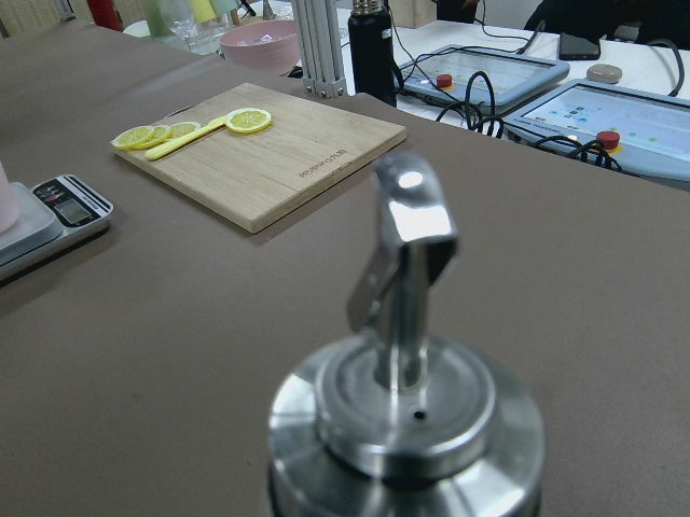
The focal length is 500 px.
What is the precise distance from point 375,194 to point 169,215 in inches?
8.80

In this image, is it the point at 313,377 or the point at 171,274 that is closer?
the point at 313,377

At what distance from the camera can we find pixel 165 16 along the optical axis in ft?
4.00

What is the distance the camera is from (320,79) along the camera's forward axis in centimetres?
72.0

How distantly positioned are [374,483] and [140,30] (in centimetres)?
150.6

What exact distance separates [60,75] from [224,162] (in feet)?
2.24

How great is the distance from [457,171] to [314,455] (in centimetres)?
42.9

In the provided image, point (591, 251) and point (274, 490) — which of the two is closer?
point (274, 490)

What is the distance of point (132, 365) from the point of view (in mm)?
376

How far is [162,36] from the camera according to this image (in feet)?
4.10

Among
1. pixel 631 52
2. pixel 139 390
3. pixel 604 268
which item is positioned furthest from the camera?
pixel 631 52

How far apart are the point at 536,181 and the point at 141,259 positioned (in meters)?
0.40

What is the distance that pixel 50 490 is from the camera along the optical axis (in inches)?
11.97

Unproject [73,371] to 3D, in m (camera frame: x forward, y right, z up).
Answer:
(0.379, -0.207, -0.087)

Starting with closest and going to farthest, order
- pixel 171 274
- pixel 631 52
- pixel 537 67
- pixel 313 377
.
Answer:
pixel 313 377 → pixel 171 274 → pixel 537 67 → pixel 631 52

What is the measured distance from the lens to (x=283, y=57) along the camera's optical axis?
1084 mm

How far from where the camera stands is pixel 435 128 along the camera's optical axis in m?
0.62

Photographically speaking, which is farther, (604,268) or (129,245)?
(129,245)

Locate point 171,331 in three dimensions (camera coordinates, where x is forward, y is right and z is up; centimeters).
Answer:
(39.9, -14.0, -6.0)

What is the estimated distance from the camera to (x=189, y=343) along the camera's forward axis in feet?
1.27

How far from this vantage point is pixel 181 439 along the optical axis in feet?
1.05

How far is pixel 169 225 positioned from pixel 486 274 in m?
0.33

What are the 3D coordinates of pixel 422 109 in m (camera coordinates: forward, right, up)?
(0.905, 0.137, 0.268)
